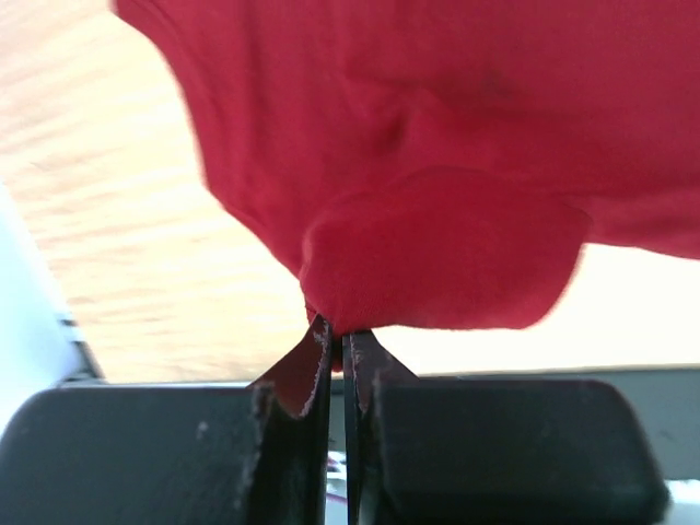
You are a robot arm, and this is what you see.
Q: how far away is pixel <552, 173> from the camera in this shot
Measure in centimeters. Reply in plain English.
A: In camera coordinates, pixel <552, 173> has a depth of 27.2 cm.
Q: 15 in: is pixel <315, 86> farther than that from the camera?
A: No
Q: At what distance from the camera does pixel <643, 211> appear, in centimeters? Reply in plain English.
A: Seen from the camera, pixel <643, 211> lies at a depth of 26.4 cm.
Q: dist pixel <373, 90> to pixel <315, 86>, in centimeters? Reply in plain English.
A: Going straight from pixel <373, 90> to pixel <315, 86> covers 4.2 cm.
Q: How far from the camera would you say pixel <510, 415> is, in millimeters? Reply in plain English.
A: The range from the camera to pixel <510, 415> is 33 mm.
